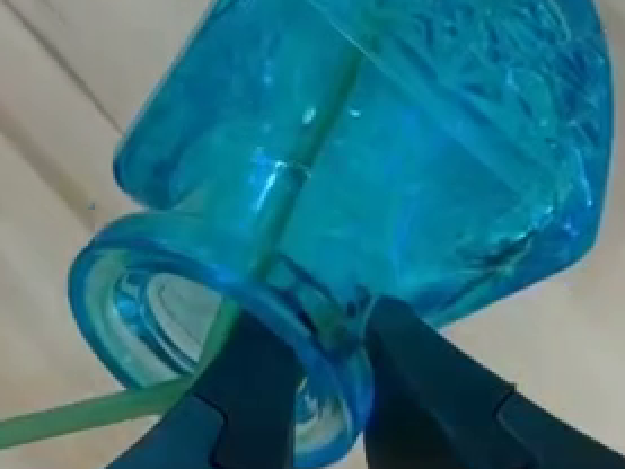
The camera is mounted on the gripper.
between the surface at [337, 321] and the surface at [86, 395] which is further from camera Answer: the surface at [86, 395]
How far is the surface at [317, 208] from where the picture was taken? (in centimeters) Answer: roughly 10.1 centimetres
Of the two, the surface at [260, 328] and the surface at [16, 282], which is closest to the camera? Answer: the surface at [260, 328]
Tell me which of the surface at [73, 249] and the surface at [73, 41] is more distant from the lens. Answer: the surface at [73, 249]
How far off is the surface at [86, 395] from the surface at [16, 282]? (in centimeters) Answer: roughly 5.9 centimetres
